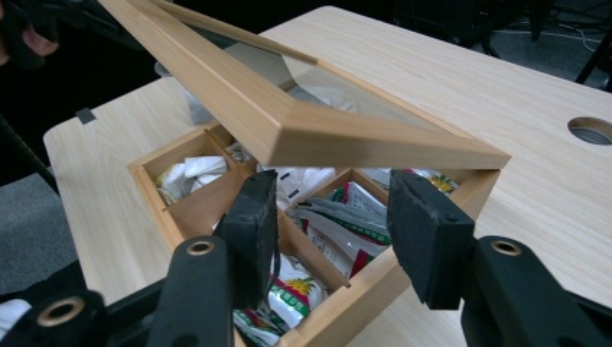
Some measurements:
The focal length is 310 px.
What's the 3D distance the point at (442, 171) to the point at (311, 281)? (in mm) 142 millimeters
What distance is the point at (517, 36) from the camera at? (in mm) 1738 millimeters
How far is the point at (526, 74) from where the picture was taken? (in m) 0.444 meters
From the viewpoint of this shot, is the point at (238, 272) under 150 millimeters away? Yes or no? yes
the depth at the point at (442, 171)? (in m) 0.261 meters
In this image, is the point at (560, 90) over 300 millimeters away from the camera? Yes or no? yes
